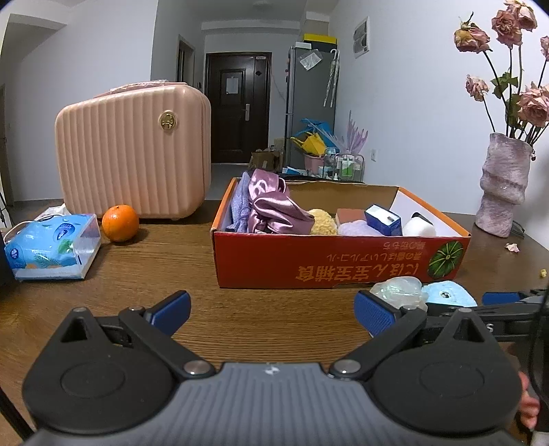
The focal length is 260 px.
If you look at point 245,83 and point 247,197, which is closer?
point 247,197

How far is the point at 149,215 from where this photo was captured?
414mm

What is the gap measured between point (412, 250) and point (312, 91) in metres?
2.83

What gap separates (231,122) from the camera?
4.32 metres

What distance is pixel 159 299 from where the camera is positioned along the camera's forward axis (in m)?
0.25

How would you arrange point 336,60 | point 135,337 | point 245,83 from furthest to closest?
point 245,83, point 336,60, point 135,337

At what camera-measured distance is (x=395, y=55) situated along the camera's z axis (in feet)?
3.98

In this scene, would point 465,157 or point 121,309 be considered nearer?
point 121,309

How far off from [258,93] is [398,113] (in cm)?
344.9

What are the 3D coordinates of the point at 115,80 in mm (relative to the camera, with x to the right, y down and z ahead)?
(-1660, -1569, 1971)

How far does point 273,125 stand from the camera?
4.39 m

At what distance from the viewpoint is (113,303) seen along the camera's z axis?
236mm

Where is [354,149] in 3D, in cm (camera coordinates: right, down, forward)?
(71.1, -70.8, 211.2)

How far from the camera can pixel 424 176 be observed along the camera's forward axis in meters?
1.11

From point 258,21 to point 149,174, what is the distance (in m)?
4.48

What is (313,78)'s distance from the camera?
252.1 cm

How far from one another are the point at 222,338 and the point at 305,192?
31.9 cm
